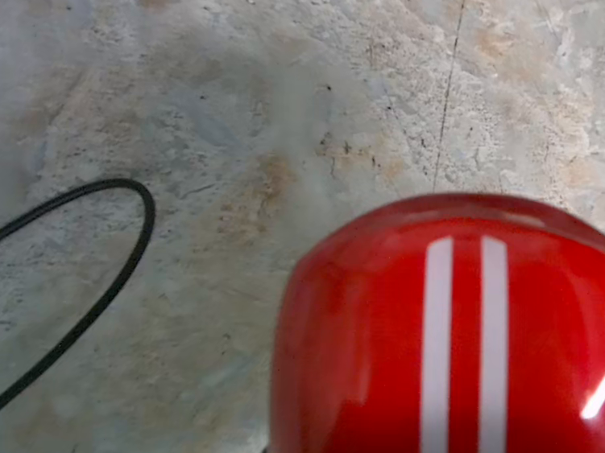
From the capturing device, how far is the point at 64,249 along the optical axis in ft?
0.54

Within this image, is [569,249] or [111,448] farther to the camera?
[111,448]

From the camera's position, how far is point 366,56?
0.16 m

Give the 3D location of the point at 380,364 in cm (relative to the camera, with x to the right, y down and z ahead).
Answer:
(1.0, 1.6, 6.9)

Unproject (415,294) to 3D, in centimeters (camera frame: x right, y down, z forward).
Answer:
(1.4, 0.8, 6.9)

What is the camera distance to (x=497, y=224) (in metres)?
0.07

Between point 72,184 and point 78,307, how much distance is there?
0.03 m

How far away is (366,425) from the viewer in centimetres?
6.9

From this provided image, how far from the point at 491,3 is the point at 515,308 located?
0.416ft

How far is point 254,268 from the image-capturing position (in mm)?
162

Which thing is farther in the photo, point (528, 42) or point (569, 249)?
point (528, 42)

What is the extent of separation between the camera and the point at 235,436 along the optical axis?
0.536ft

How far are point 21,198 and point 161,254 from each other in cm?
3.6

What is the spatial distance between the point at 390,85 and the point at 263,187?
0.05m

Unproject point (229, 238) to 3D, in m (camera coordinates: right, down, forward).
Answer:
(-0.018, 0.002, 0.163)

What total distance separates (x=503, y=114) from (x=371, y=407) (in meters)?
0.12

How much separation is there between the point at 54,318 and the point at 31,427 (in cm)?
2.5

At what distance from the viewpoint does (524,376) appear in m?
0.06

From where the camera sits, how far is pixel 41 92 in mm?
164

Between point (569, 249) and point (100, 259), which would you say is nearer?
point (569, 249)

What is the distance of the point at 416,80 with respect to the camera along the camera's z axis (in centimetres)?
16.0
